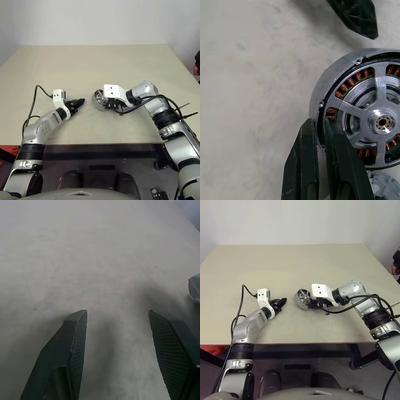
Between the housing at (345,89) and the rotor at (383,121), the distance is three centimetres.
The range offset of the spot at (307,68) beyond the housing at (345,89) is nine centimetres.
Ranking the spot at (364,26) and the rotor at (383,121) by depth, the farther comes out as the spot at (364,26).
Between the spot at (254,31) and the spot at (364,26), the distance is twelve centimetres.
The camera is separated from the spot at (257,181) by fifteen centimetres.
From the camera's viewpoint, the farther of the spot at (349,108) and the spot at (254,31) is the spot at (254,31).
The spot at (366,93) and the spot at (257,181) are twelve centimetres apart.
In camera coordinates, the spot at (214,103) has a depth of fifteen centimetres.
